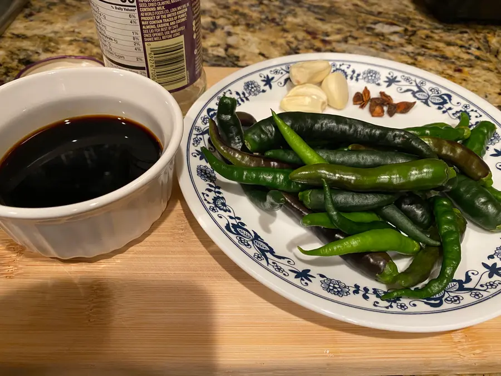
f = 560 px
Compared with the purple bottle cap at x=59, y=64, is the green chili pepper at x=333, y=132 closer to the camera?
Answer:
Yes.
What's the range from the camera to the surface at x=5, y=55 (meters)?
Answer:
Around 0.427 m.
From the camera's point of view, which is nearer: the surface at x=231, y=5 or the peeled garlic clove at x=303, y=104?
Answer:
The peeled garlic clove at x=303, y=104.
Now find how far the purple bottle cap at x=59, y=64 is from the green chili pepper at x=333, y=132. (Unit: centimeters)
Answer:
Around 20.9 cm.
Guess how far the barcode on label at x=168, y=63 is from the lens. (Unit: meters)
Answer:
Around 0.324 m.
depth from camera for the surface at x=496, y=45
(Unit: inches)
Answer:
Around 18.8 in.
